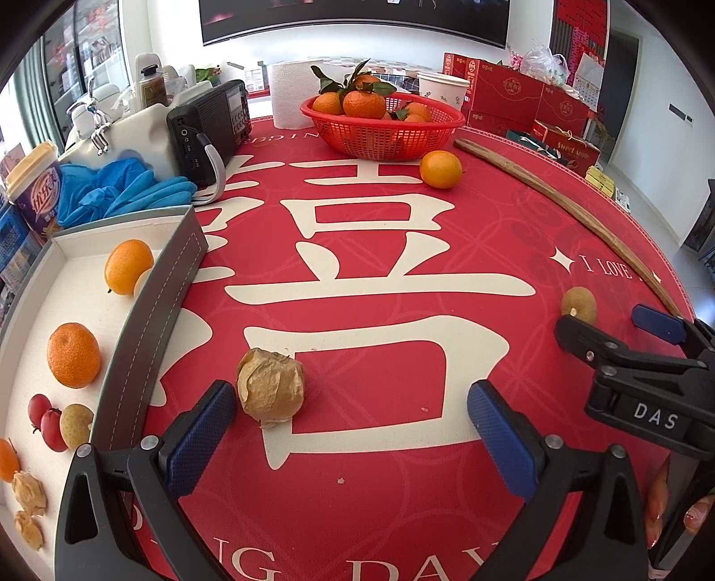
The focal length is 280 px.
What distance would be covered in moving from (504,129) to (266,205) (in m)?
1.431

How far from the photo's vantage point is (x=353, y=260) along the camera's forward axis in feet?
0.522

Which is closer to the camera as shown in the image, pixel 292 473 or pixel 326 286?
pixel 292 473

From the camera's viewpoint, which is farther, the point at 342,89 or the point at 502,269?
the point at 342,89

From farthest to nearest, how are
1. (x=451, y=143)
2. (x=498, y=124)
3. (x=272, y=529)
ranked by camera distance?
(x=498, y=124) > (x=451, y=143) > (x=272, y=529)

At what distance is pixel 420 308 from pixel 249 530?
0.133 meters

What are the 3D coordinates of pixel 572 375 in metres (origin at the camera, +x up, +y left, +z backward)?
(-0.039, -0.124, -0.112)

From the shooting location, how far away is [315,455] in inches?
3.85

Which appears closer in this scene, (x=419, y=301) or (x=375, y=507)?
(x=375, y=507)

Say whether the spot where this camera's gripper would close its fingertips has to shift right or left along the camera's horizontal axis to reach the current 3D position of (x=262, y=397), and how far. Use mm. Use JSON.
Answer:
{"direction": "left", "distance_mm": 31}

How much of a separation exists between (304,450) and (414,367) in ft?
0.199

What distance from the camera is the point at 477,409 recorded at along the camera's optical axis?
0.096 metres

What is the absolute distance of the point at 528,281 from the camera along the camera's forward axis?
0.151 m

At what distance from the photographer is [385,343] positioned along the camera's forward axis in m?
0.128

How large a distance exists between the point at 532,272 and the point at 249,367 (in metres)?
0.177

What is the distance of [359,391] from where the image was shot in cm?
11.4

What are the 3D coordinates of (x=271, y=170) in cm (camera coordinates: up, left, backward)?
(13.0, 7.6, -23.3)

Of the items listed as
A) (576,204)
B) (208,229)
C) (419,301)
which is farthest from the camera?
(576,204)

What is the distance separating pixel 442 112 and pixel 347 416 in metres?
0.326

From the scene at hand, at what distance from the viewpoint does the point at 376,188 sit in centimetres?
20.8

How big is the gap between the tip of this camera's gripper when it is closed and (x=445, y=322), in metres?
0.055

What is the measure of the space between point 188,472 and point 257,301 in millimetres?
96

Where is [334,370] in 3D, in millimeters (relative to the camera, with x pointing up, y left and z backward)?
(-29, 7, -120)

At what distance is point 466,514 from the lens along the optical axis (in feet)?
0.263

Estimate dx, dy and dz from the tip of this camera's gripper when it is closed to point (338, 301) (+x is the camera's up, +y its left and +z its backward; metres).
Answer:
(0.037, 0.006, -0.012)

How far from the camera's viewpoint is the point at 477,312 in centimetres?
13.8

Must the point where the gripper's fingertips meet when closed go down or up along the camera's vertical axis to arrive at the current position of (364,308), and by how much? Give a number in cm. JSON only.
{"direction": "up", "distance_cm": 3.3}
